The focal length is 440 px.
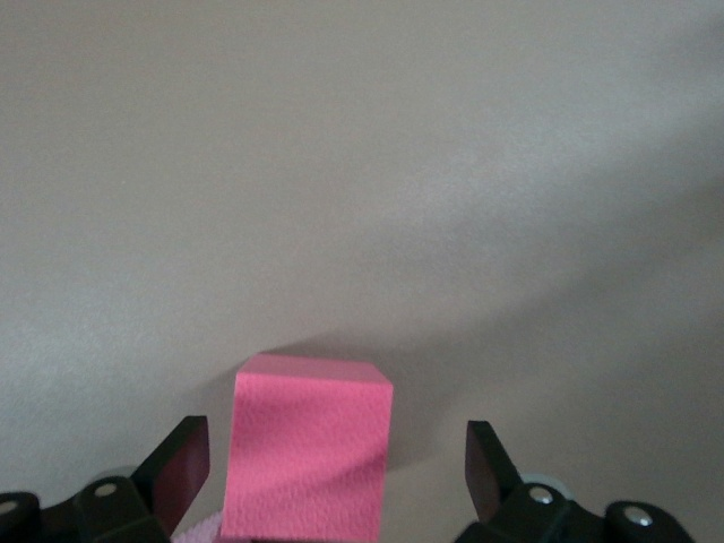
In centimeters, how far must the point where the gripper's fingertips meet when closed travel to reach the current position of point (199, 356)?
8.8

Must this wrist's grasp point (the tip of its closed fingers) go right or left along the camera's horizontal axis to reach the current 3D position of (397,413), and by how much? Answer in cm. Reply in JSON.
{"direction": "right", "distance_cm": 2.7}

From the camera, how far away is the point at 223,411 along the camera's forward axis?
8.37 inches

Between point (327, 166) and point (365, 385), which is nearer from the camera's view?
point (365, 385)

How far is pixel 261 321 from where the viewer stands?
0.216 meters

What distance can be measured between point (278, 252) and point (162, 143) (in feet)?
0.255

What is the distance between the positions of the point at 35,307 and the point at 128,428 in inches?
2.82

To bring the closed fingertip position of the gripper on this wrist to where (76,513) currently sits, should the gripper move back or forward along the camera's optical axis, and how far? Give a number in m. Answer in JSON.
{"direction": "back", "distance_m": 0.067}

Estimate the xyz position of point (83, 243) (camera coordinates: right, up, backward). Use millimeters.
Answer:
(-135, 16, -208)

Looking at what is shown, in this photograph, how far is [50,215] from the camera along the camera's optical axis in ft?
0.677

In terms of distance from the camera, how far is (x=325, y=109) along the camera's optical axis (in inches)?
8.77

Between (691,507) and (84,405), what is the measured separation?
320mm

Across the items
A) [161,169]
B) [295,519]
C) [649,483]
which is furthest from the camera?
[649,483]

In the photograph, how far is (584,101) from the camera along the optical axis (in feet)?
0.785

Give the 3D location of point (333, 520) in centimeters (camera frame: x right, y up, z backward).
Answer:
(-1.2, -8.9, -15.9)

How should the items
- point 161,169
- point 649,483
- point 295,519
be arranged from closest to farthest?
point 295,519 < point 161,169 < point 649,483

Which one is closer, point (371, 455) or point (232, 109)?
point (371, 455)

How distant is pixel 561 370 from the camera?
0.233 m

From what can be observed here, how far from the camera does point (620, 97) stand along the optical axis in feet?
0.794

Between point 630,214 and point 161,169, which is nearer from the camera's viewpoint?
point 161,169

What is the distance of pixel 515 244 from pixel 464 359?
66 mm

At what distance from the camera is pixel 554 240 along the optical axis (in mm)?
235

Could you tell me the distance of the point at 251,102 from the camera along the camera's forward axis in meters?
0.218

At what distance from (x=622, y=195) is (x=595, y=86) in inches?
2.44

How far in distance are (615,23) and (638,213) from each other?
10.7 centimetres

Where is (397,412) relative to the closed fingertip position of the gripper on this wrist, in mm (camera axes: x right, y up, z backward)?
(27, -7, -58)

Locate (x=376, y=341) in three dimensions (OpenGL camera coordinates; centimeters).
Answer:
(0.5, -3.3, -22.2)
